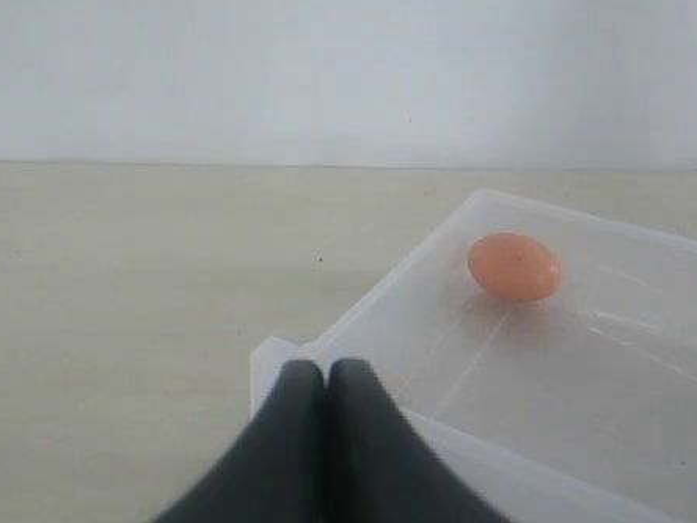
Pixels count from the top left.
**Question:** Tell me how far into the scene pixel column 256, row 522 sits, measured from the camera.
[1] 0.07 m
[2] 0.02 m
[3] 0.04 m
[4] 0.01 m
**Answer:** 1

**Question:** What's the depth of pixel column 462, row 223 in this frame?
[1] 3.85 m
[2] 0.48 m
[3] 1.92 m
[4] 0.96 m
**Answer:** 2

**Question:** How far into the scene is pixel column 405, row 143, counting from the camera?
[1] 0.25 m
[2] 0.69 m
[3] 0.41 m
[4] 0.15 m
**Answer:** 2

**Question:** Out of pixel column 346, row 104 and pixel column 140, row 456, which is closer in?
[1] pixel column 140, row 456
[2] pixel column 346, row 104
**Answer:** 1

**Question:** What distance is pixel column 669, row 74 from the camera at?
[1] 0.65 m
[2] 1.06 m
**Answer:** 1

